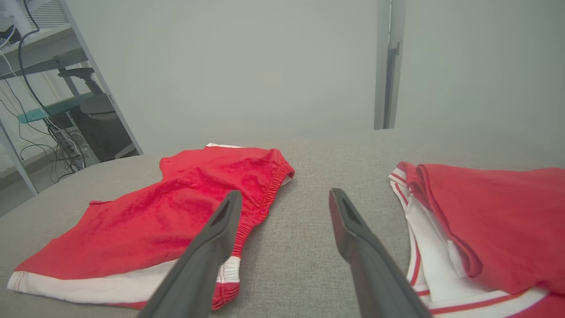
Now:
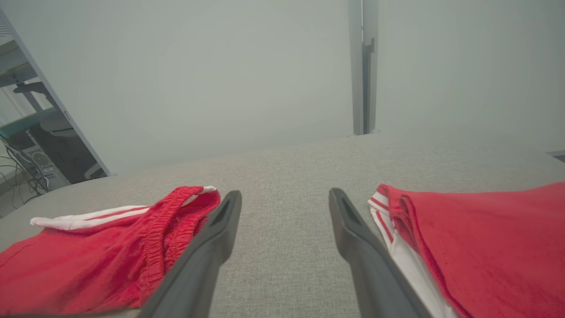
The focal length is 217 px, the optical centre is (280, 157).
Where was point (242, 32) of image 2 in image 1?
[276, 32]
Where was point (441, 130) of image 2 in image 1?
[456, 127]
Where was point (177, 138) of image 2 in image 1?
[207, 125]
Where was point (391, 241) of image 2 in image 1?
[406, 204]
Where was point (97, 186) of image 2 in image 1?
[141, 161]
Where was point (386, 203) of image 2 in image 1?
[403, 176]
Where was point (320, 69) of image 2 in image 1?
[344, 68]
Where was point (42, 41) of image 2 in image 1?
[95, 30]
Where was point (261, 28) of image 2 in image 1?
[294, 28]
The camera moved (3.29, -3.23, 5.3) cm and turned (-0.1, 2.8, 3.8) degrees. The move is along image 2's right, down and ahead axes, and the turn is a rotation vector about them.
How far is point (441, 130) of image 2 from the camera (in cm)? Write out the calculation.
Match in image 1: (456, 127)
Lens distortion: small
Corrected for the turn = (456, 127) rotated by (0.1, -2.8, -3.8) degrees = (437, 117)
Disparity in y = 117 - 130 = -13 px
Pixels from centre = 117 - 157 = -40 px
Depth = (focal length * move down - pixels from centre * move ahead) / disparity = (217 * (-3.23) - (-40) * 5.3) / (-13) = (-700.91 - (-212)) / (-13) = -488.91 / (-13) = 37.6 cm
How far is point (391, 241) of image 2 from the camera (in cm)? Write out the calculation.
Match in image 1: (406, 204)
Lens distortion: small
Corrected for the turn = (406, 204) rotated by (0.1, -2.8, -3.8) degrees = (395, 194)
Disparity in y = 194 - 241 = -47 px
Pixels from centre = 194 - 157 = 37 px
Depth = (focal length * move down - pixels from centre * move ahead) / disparity = (217 * (-3.23) - 37 * 5.3) / (-47) = (-700.91 - 196.1) / (-47) = -897.01 / (-47) = 19.1 cm
